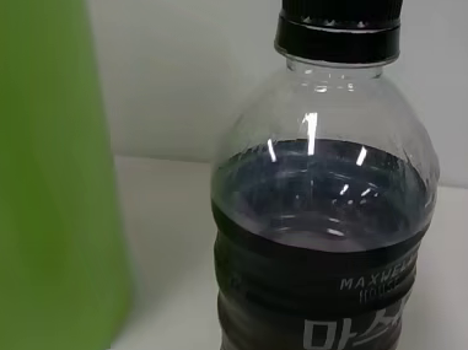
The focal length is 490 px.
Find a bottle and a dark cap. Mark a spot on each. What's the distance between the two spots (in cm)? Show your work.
Bottle: at (322, 269), depth ≈ 13.1 cm
Dark cap: at (343, 5), depth ≈ 11.1 cm
Offset in the image plane ≈ 6.3 cm
Depth offset = 13.1 - 11.1 = 2.0 cm
Straight-line distance = sqrt(offset in the image plane^2 + depth offset^2) = sqrt(6.3^2 + 2.0^2) = 6.6 cm
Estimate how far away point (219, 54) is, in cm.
36.7
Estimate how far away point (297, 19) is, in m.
0.12
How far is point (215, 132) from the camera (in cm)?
40.7
